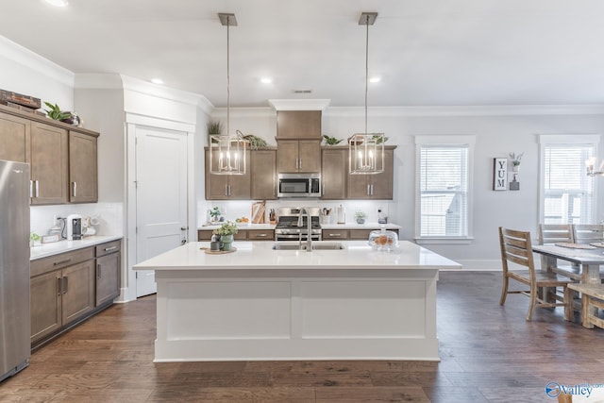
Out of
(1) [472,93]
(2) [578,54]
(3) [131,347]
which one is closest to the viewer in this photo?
(3) [131,347]

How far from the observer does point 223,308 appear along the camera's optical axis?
2660mm

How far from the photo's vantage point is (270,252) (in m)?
2.90

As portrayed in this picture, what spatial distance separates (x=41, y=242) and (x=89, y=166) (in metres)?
1.04

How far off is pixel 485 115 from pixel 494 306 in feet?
11.3

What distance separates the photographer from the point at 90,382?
240cm

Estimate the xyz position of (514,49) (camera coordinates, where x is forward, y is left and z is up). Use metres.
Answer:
(3.41, -2.30, 1.64)

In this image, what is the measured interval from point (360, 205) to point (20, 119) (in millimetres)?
4709

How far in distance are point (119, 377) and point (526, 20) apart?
458 centimetres

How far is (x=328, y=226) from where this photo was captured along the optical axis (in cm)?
514

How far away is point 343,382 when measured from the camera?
2.37 meters

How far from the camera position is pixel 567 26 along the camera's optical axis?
296cm

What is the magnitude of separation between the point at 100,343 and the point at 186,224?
2043 millimetres

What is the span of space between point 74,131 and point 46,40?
96 cm

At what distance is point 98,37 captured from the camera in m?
3.17

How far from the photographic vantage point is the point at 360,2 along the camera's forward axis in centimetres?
259

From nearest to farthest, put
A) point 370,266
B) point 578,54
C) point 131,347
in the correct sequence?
point 370,266, point 131,347, point 578,54

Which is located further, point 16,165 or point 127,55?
point 127,55

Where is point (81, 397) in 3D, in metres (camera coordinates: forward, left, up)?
(2.22, 1.55, -1.38)

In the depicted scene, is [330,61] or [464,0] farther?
[330,61]

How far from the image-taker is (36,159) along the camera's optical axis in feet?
10.5

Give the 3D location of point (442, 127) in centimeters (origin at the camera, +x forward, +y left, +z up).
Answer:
(573, -254, 134)

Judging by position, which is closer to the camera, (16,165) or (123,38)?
(16,165)
